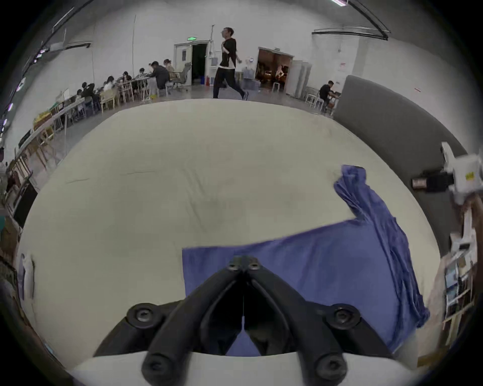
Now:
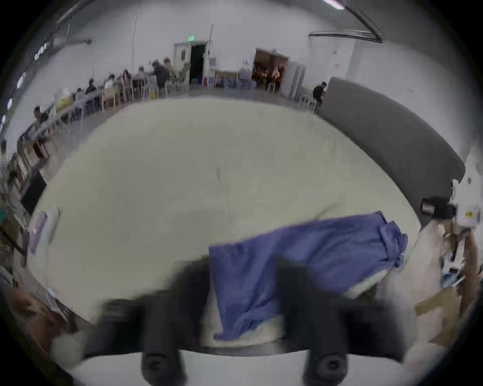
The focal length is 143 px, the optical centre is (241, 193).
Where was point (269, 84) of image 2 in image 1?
[274, 83]
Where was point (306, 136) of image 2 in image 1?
[330, 149]
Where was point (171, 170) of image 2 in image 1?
[133, 231]
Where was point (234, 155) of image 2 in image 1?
[236, 195]
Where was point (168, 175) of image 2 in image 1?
[129, 242]
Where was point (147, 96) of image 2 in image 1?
[147, 98]
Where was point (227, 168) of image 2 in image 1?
[222, 227]
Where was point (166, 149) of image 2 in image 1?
[133, 184]
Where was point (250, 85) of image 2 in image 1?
[254, 85]
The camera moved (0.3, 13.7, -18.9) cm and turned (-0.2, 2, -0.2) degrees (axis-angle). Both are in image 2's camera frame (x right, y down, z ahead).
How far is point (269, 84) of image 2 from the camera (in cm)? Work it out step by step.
Same point in image 1: (274, 83)
Lens distortion: too large to triangulate
Depth ≈ 592.3 cm
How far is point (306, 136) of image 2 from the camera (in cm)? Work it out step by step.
Same point in image 1: (330, 149)
Lens distortion: too large to triangulate
Depth ≈ 75.1 cm
